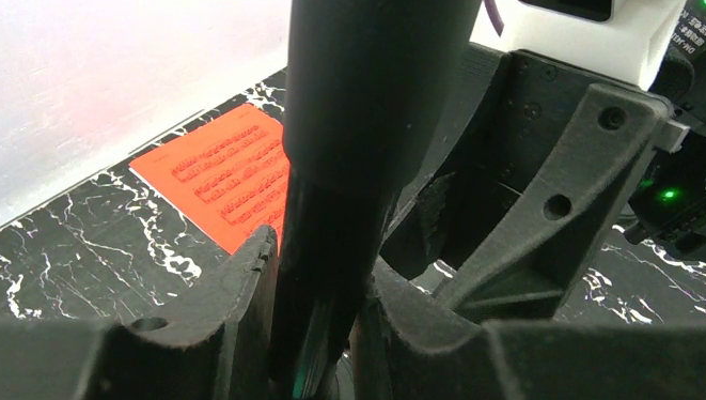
- lens-to-point at (594, 178) distance (mm): 153
- the point at (2, 278) distance from viewpoint (mm): 438
- excess range of the point at (186, 186) relative to the point at (291, 257) (mm): 469
- depth to the point at (271, 362) (mm): 118
- proximity winner the point at (439, 96) vs the point at (51, 78): point at (439, 96)
